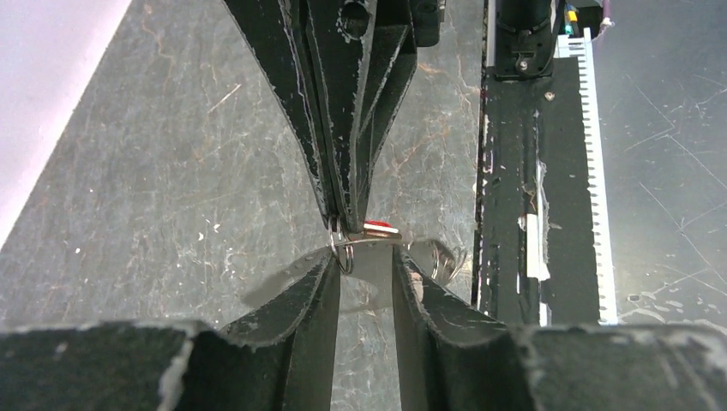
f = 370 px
Query: In this picture, how far from the camera is the surface at (639, 217)?
(a) 123 cm
(b) 21 cm
(c) 68 cm
(d) 38 cm
Result: d
Query: The surface at (306, 34) vs the surface at (173, 318), which is nearer the lens?
(a) the surface at (306, 34)
(b) the surface at (173, 318)
Result: a
Query: Are the camera and the surface at (327, 176) separated by more than 7 cm?
(a) Yes
(b) No
Result: a
Query: Give me the depth of the surface at (433, 20).
(a) 14 cm
(b) 10 cm
Result: a
Query: Estimate the real-world distance between the surface at (306, 34) and the surface at (701, 155).
(a) 46 cm
(b) 27 cm
Result: a
Query: What's the spatial distance between the surface at (639, 217) and the surface at (433, 20)?
(a) 19 cm
(b) 36 cm
Result: b
